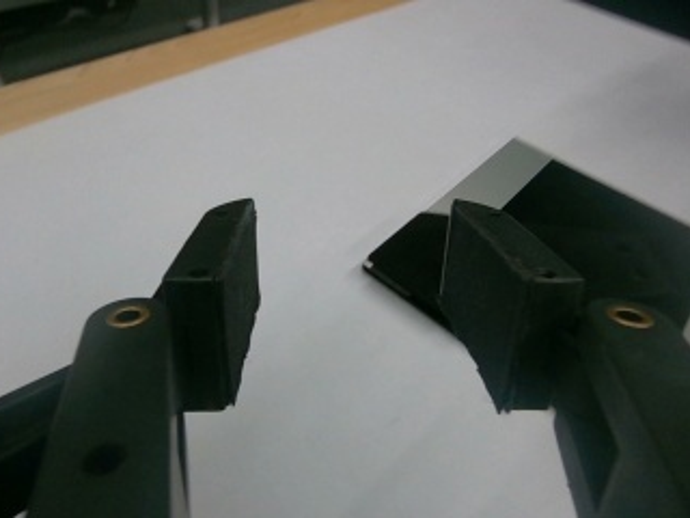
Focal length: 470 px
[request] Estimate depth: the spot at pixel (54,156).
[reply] Roughly 257mm.
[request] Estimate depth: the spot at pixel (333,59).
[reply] Roughly 355mm.
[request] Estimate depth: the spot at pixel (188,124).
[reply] Roughly 286mm.
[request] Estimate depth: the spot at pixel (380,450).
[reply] Roughly 168mm.
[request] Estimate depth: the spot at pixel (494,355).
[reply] Roughly 87mm.
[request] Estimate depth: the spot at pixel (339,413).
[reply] Roughly 176mm.
